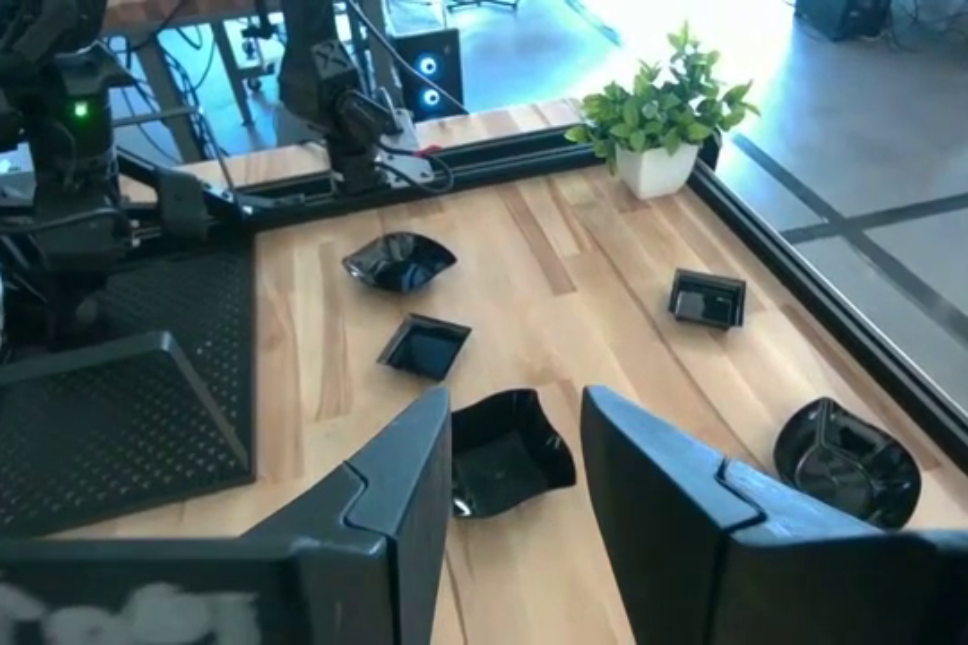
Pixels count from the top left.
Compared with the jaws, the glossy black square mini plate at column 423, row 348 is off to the left.
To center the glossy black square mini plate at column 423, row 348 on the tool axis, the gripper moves 5.4 centimeters left and 14.4 centimeters down.
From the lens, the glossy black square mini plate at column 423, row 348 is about 50.1 centimeters away.
